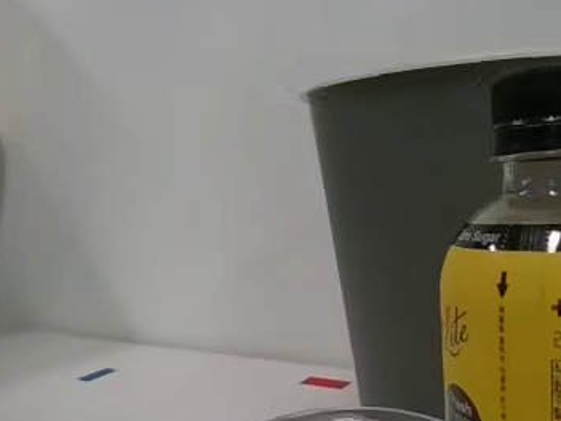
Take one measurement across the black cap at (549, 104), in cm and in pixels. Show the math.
Real size: about 2.0 cm
Edges: (547, 65), (553, 148)
Apparent size = sqrt((553 - 547)^2 + (148 - 65)^2) = 83 px
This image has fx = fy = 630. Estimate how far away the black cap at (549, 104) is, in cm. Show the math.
Depth = focal length * real size / apparent size = 630 * 2.0 / 83 = 15.2 cm
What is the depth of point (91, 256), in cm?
75.8
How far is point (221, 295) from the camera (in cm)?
66.7
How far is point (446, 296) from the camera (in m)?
0.17
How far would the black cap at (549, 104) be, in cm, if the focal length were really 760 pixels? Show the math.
Depth = focal length * real size / apparent size = 760 * 2.0 / 83 = 18.3 cm
